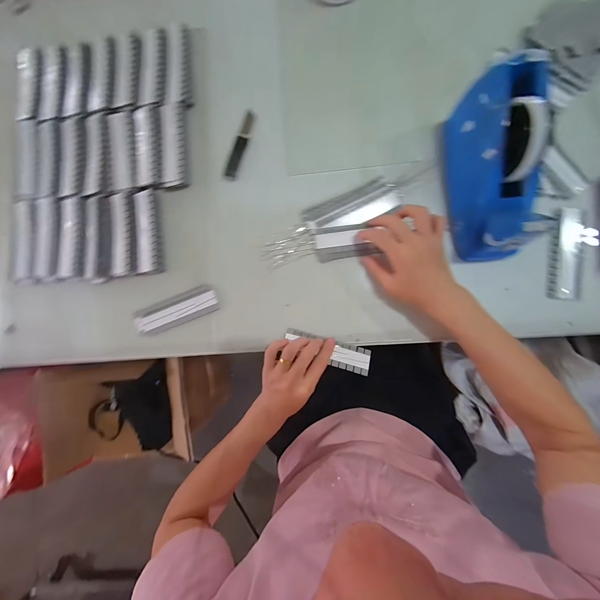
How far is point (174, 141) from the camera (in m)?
0.412
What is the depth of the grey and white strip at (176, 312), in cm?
41.5
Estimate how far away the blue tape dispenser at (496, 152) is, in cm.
32.1
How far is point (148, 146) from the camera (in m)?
0.415
